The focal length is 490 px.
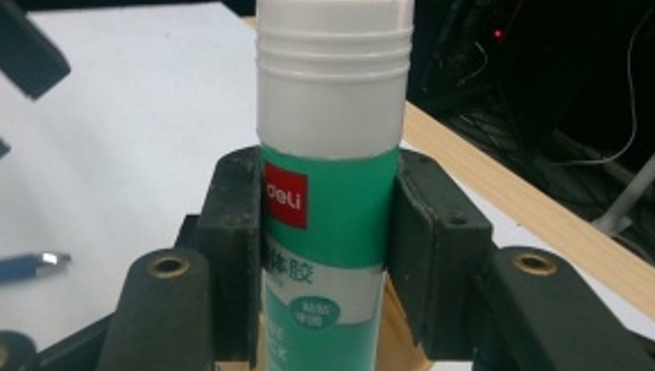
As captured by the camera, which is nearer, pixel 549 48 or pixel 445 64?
pixel 549 48

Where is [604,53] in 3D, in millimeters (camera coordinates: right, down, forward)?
(740, -359, 1379)

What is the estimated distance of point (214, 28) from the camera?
49.4 centimetres

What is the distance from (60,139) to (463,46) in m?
1.689

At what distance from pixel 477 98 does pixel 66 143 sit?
1.830 metres

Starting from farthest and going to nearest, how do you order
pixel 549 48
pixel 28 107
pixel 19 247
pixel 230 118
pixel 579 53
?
pixel 549 48, pixel 579 53, pixel 230 118, pixel 28 107, pixel 19 247

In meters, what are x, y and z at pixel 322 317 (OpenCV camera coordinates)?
(-0.001, 0.025, 0.094)

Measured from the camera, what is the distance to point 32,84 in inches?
7.87

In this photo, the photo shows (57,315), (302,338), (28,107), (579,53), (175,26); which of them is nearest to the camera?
(302,338)

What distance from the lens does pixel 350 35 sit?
7.2 cm

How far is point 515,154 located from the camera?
5.870 feet

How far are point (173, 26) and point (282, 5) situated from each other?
1.466 ft

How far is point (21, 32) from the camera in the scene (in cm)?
18.7

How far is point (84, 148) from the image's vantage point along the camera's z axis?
301 millimetres

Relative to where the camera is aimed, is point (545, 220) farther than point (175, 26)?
No

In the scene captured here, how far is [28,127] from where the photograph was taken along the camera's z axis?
0.985 ft

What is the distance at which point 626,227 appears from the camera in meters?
1.614

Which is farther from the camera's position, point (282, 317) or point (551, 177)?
point (551, 177)

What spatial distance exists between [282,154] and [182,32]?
433mm

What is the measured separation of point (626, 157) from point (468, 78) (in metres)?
0.588

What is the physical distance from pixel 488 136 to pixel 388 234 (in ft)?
6.127

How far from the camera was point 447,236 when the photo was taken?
0.236 feet

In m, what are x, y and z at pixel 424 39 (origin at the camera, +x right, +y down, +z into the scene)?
(0.277, -0.421, 1.426)
